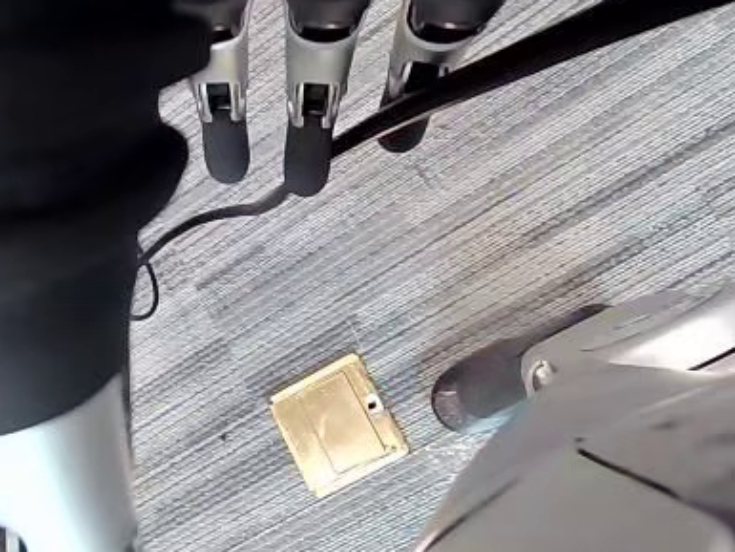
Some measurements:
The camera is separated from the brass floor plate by 58.3 centimeters.
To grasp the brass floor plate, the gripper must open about 11.1 centimeters.
